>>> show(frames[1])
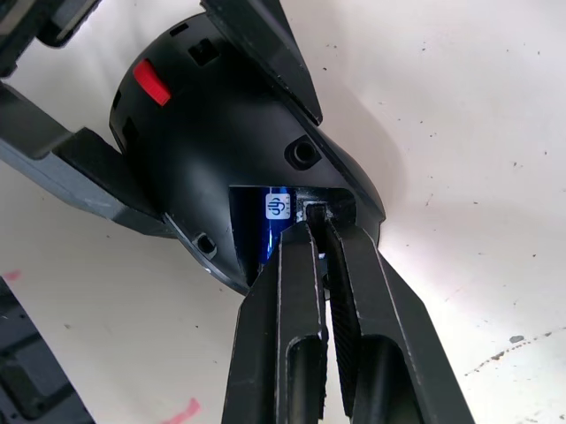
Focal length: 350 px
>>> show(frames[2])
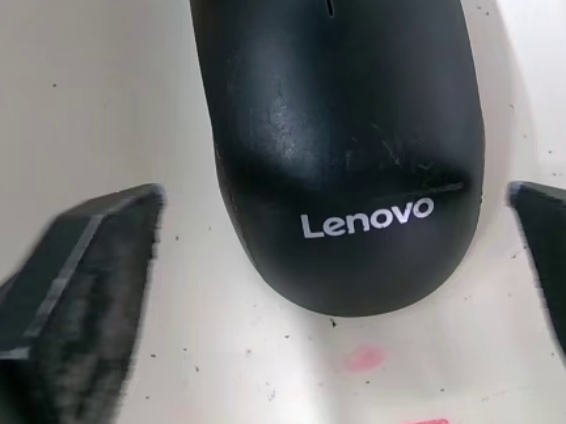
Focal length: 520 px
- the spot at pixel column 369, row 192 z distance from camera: 9.8 centimetres.
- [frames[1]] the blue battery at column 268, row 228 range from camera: 10.7 centimetres.
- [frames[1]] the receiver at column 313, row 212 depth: 10.3 centimetres.
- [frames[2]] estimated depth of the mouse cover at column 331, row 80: 10.0 centimetres.
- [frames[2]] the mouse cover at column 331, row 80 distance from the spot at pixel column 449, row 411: 7.8 centimetres.
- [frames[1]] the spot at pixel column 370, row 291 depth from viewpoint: 6.6 centimetres.
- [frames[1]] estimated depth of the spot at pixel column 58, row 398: 26.4 centimetres.
